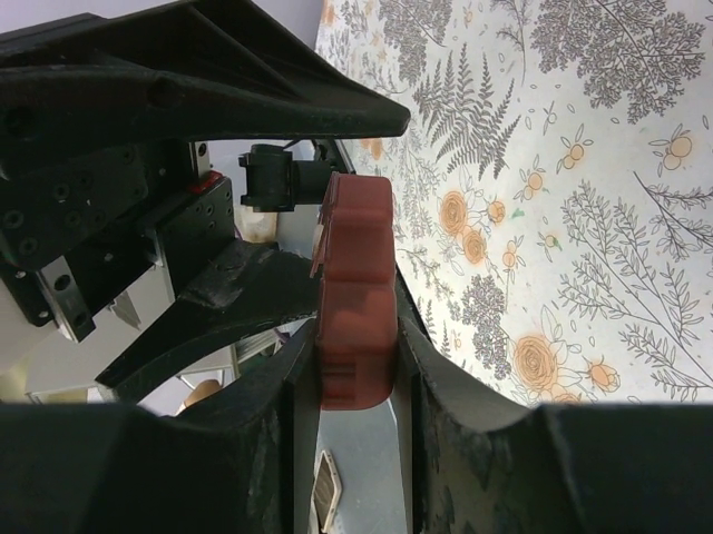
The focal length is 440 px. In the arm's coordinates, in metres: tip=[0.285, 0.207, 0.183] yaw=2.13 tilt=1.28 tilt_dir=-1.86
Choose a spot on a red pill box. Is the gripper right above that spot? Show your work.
Red pill box: pixel (354, 250)
Spot straight below the gripper: (672, 297)
Error right in the image ≈ 0.006 m, after correcting for the viewing angle (in raw pixels, the point is left of the landing spot)
Error up in the image ≈ 0.027 m
Image right, in the arm's axes = (cos(yaw), sin(yaw)) = (cos(2.13), sin(2.13)) = (-0.531, 0.848)
Image up, in the arm's axes = (-sin(yaw), cos(yaw)) = (-0.848, -0.531)
Move = error right × image right + error up × image up = 0.006 × (-0.531, 0.848) + 0.027 × (-0.848, -0.531) = (-0.026, -0.009) m
Goal = tip + move = (0.285, 0.207) + (-0.026, -0.009) = (0.259, 0.198) m
Distance to move = √((-0.026)² + (-0.009)²) = 0.028 m
Lined up (within 0.02 m)? 0.028 ≥ 0.02, so no
